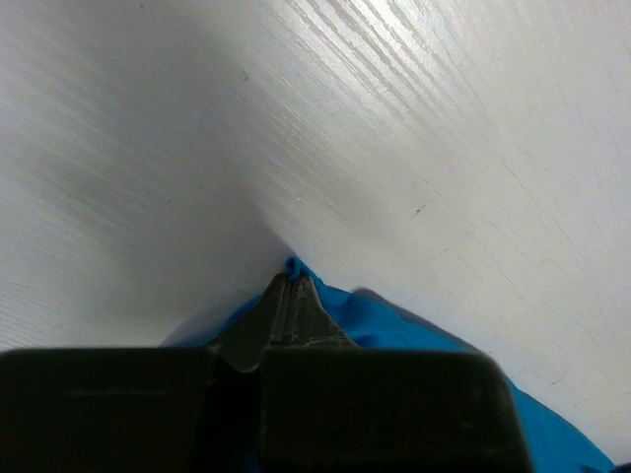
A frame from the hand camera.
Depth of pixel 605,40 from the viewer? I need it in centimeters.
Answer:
11.5 centimeters
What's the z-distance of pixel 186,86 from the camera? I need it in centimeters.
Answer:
10.5 centimeters
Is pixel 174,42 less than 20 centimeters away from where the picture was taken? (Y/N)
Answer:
Y
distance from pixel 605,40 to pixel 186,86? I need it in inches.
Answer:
4.9 inches
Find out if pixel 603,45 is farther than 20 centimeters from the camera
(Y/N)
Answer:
N
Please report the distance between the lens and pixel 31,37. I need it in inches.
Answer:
3.7 inches
